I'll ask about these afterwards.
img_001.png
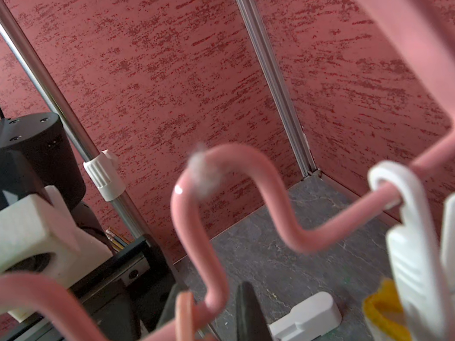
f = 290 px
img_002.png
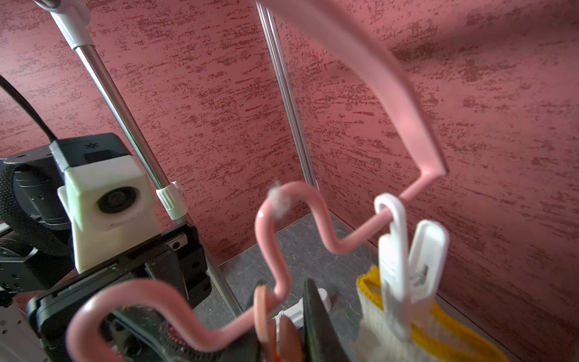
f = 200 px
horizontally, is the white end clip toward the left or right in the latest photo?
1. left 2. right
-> 2.
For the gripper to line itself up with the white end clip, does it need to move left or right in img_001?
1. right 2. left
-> 2.
